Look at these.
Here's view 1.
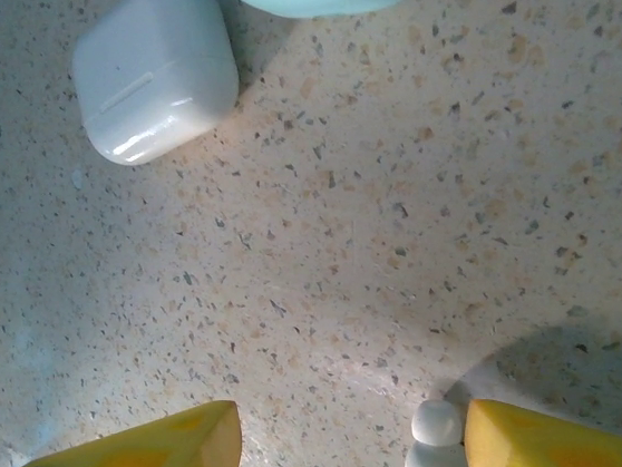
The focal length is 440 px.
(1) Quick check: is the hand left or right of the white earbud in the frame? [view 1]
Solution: left
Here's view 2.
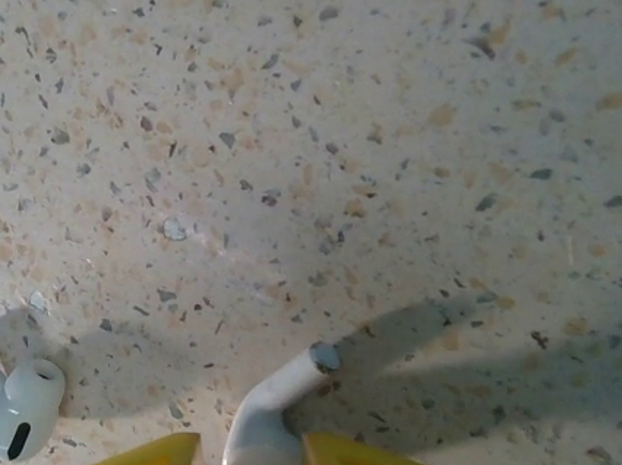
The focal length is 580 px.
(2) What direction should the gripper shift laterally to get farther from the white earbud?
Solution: right
